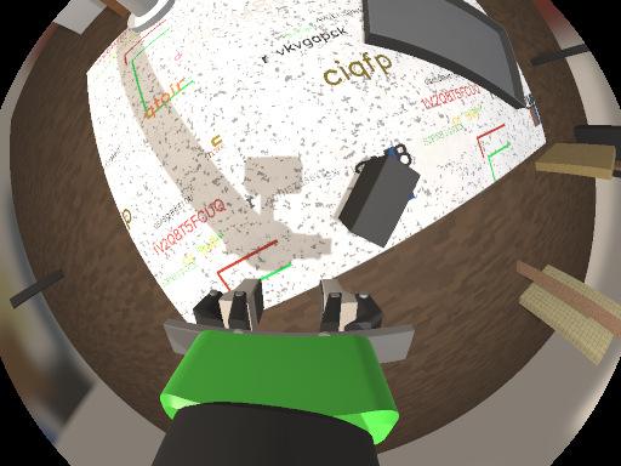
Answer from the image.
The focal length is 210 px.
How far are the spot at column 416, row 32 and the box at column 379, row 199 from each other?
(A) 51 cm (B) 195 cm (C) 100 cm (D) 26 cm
(D) 26 cm

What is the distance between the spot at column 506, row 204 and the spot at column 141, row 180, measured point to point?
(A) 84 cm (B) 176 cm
(B) 176 cm

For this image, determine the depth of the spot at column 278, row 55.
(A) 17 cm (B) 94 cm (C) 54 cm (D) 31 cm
(A) 17 cm

